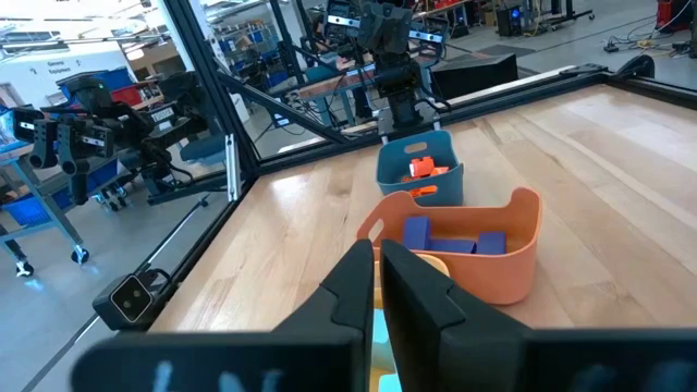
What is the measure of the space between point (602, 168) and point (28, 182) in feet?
11.420

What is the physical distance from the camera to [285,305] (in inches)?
14.15

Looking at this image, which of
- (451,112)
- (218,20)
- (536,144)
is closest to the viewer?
(536,144)

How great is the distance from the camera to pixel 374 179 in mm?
579

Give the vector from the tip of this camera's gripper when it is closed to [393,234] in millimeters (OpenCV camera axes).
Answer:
(40, 27, 269)

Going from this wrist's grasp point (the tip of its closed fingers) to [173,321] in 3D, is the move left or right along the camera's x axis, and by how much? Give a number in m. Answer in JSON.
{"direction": "left", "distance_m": 0.206}

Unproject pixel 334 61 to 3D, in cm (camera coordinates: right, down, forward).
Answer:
(-7.3, -76.6, 205.6)

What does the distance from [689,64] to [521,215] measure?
3.596 metres

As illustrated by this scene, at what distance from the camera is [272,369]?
0.112 ft

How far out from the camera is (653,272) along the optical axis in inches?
10.35

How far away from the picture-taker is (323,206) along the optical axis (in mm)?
544

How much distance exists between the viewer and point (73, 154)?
24.83 inches

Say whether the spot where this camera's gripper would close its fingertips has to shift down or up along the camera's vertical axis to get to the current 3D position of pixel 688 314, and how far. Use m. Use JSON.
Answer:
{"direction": "down", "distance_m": 0.062}

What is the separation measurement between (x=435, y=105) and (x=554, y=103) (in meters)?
0.221

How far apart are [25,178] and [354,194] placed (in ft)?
10.382

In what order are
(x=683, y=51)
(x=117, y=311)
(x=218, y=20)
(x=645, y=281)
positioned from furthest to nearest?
(x=218, y=20)
(x=683, y=51)
(x=117, y=311)
(x=645, y=281)

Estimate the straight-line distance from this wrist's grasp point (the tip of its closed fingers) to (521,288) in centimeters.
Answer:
21.0

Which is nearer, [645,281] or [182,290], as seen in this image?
[645,281]

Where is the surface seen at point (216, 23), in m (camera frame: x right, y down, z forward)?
(-1.656, -2.130, 4.398)

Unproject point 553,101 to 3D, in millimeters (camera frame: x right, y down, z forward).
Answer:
(378, -165, 636)

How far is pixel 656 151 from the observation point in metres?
0.400

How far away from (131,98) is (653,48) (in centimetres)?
508.9

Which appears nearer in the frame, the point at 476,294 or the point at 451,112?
the point at 476,294

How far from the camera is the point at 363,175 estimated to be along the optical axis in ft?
1.978

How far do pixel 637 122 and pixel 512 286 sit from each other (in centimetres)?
38.1

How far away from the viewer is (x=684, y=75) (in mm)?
2555

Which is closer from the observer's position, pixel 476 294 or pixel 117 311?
pixel 476 294
